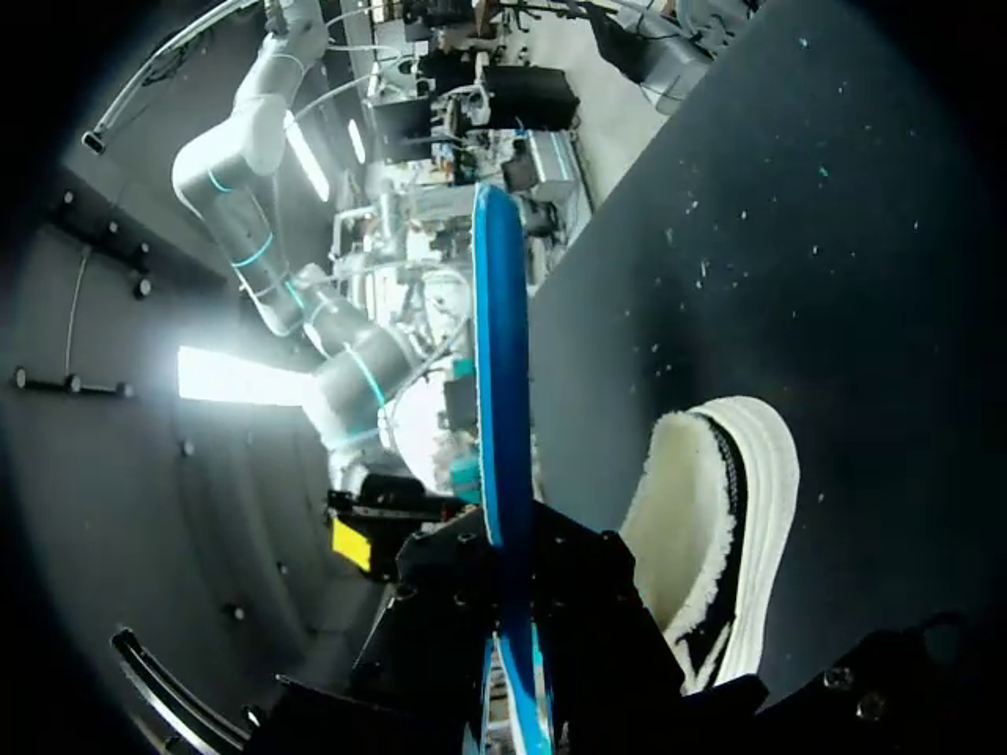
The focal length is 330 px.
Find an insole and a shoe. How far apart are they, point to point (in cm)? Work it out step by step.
Insole: pixel (496, 394), depth ≈ 7.2 cm
Shoe: pixel (716, 519), depth ≈ 11.1 cm
Difference across the image ≈ 10.3 cm
Depth difference = 11.1 - 7.2 = 3.9 cm
Straight-line distance = √(difference across the image² + depth difference²) = √(10.3² + 3.9²) = 11.0 cm
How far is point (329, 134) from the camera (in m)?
3.518
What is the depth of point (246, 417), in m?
2.573
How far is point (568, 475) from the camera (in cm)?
50.1
